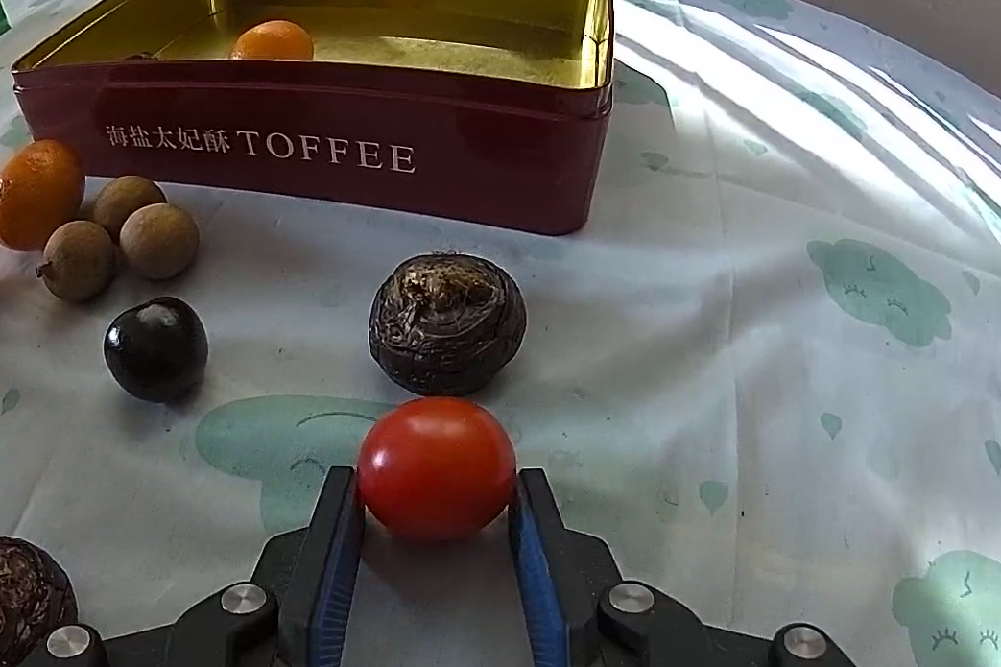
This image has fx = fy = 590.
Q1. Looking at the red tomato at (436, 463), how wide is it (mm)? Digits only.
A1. 30

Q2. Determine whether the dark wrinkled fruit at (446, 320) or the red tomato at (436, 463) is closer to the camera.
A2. red tomato

